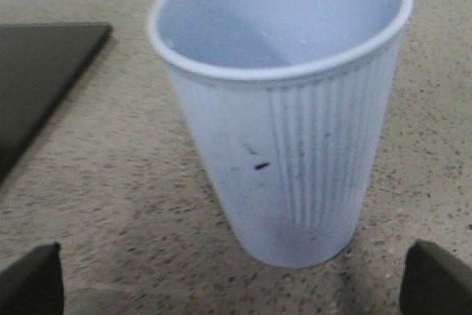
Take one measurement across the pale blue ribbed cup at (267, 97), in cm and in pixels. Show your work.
Physical size ~ 7.2 cm
Edges: (168, 73), (381, 126)
Apparent size = sqrt((381 - 168)**2 + (126 - 73)**2) = 219 px
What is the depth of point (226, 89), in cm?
13.8
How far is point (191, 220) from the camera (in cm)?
23.7
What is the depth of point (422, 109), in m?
0.274
